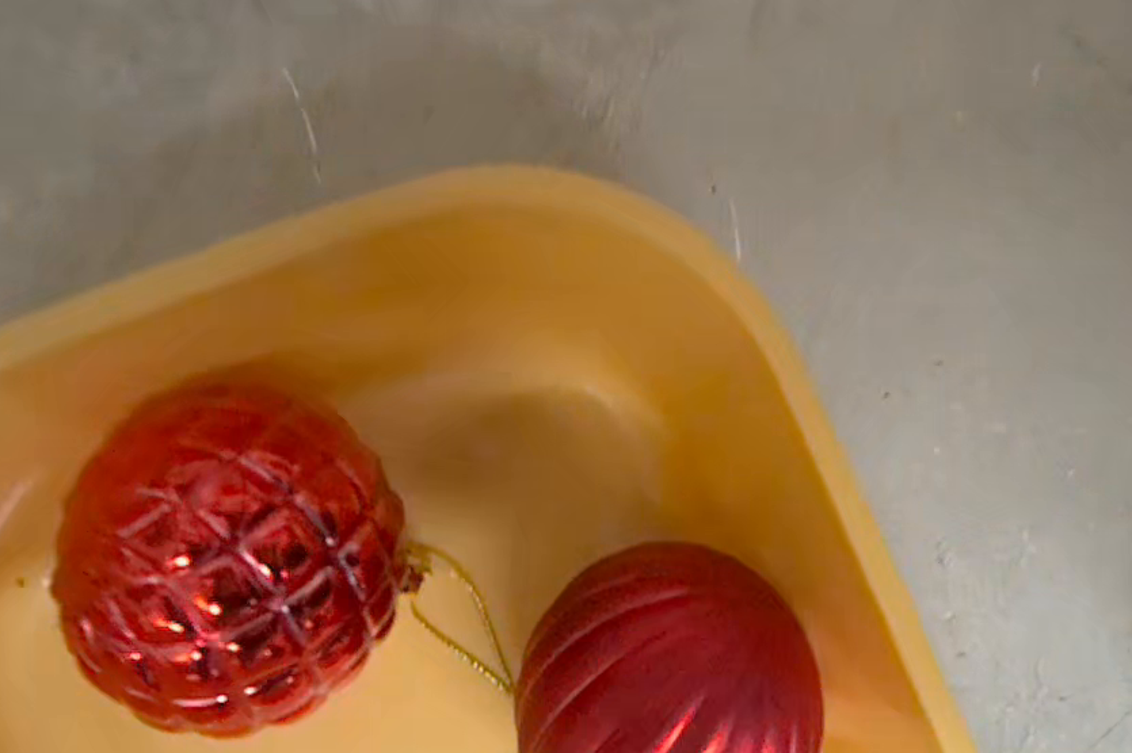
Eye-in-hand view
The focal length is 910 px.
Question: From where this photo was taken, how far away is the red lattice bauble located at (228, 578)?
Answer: 14.3 cm.

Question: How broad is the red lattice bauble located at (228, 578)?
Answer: 5.3 cm.

